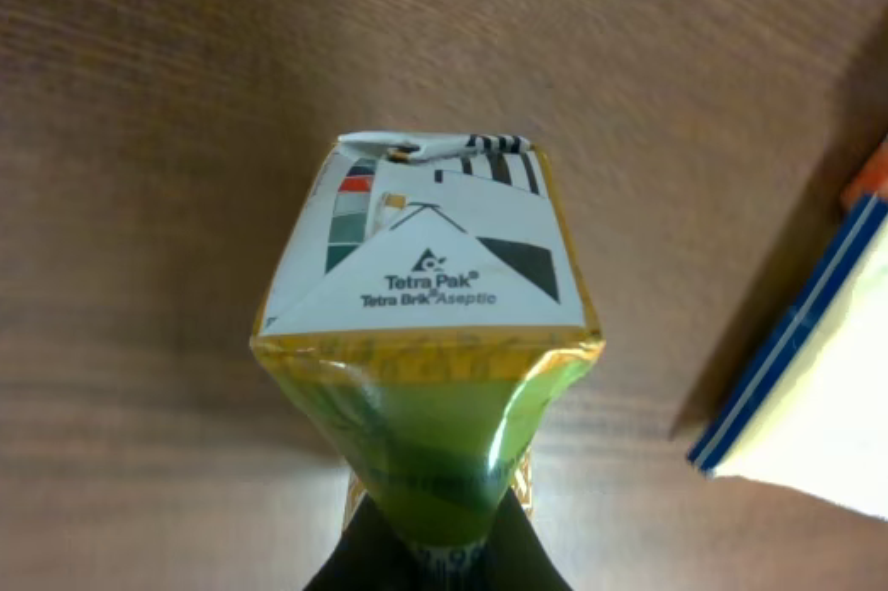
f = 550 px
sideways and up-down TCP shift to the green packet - 0.0 in to the left; 1.7 in up
